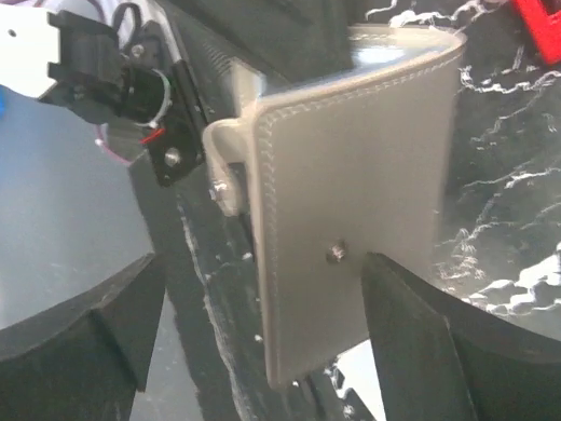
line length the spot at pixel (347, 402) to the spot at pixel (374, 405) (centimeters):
4.0
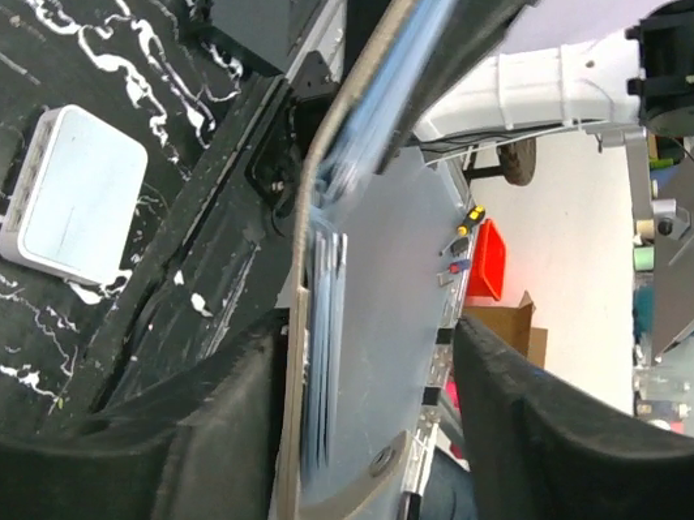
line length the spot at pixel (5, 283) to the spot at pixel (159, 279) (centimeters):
11.7
